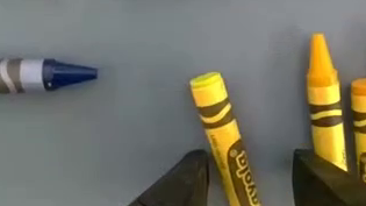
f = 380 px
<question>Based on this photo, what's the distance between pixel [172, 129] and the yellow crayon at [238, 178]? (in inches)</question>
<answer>0.9 inches</answer>
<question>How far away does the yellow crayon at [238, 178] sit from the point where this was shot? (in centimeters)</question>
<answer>10.1 centimeters</answer>
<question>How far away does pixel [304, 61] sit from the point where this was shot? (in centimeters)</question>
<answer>10.1 centimeters</answer>
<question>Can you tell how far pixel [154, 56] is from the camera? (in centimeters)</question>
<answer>9.8 centimeters</answer>
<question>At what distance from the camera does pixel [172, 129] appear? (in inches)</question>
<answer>4.1 inches</answer>
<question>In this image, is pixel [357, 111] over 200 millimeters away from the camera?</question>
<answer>No</answer>
